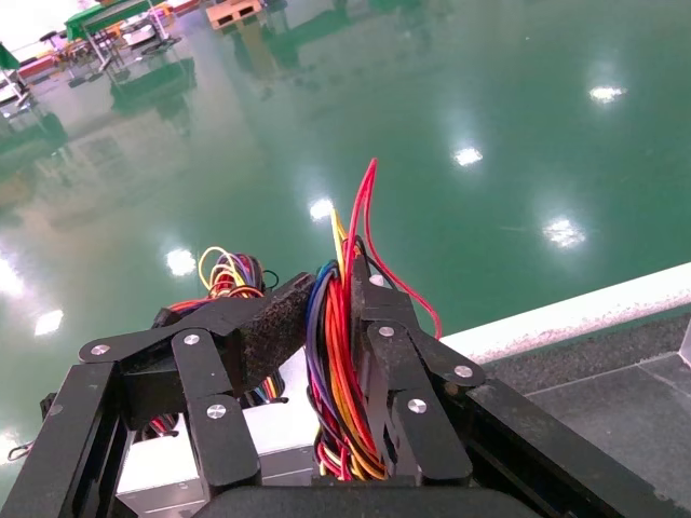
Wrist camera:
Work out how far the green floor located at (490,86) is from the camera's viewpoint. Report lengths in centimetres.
Approx. 266 centimetres
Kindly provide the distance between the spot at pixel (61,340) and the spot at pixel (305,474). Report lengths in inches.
Approx. 85 inches
